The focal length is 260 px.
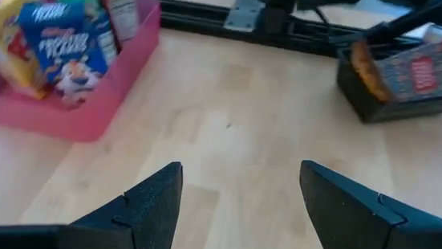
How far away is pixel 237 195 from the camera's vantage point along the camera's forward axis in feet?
0.92

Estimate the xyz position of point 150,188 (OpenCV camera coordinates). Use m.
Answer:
(-0.022, 0.019, 0.079)

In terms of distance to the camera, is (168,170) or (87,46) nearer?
(168,170)

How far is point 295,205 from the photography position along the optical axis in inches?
10.80

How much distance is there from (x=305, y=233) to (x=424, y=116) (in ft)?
0.83

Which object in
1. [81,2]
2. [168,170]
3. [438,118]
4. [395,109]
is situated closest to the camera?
[168,170]

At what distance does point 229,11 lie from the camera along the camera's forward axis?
0.47 meters

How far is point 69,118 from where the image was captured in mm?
272

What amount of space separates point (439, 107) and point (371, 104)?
0.09 m

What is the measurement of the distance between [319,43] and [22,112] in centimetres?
42.4

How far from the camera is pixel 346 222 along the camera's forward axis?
0.247 feet

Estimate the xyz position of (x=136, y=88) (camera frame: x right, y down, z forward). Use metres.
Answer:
(-0.125, -0.052, 0.377)

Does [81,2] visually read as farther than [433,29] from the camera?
No

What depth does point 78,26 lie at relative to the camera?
0.874 ft

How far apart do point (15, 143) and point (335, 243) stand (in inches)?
14.62

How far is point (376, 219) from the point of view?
0.06 meters

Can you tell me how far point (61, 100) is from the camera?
1.160 ft

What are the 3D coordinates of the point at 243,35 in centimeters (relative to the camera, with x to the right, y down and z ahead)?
(3.9, -15.3, 45.0)

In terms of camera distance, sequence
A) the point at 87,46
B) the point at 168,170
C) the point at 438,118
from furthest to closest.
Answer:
the point at 438,118 → the point at 87,46 → the point at 168,170

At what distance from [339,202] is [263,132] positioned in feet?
0.84

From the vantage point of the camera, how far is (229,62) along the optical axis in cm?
42.0

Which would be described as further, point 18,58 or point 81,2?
point 18,58

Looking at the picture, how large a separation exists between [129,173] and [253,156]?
14.4cm
